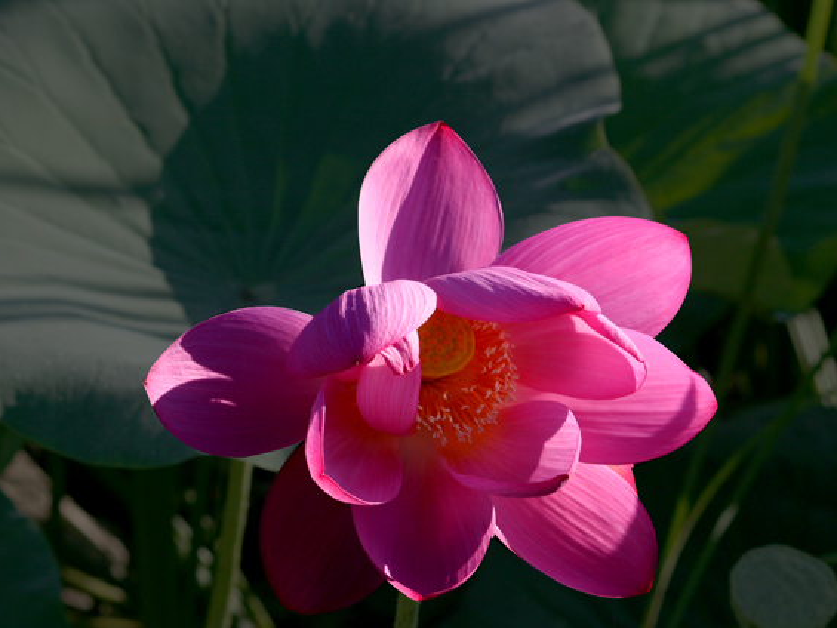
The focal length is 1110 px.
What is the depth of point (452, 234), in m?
0.430
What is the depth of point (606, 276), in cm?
40.8
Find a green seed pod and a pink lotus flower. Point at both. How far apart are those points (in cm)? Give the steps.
Green seed pod: at (782, 594), depth ≈ 43.8 cm
Pink lotus flower: at (452, 394), depth ≈ 41.7 cm
Difference in the image plane ≈ 15.2 cm
Depth difference = 43.8 - 41.7 = 2.1 cm
Distance = √(difference in the image plane² + depth difference²) = √(15.2² + 2.1²) = 15.3 cm
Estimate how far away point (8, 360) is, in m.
0.531
